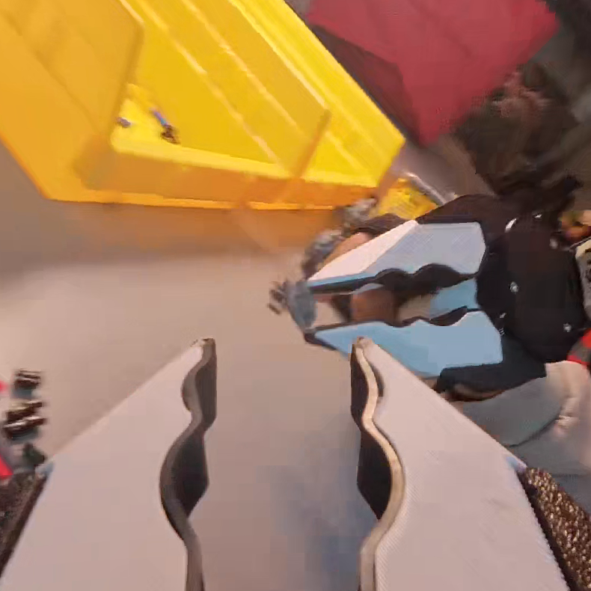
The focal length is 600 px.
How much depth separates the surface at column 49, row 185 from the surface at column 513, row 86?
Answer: 168 in.
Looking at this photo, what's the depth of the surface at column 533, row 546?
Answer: 3 in.
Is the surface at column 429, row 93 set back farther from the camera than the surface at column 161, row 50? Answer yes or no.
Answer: Yes.
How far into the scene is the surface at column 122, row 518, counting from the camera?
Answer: 3 in.
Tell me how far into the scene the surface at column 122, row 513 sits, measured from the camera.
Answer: 3 in.
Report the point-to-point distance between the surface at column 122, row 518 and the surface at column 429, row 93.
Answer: 42 in.
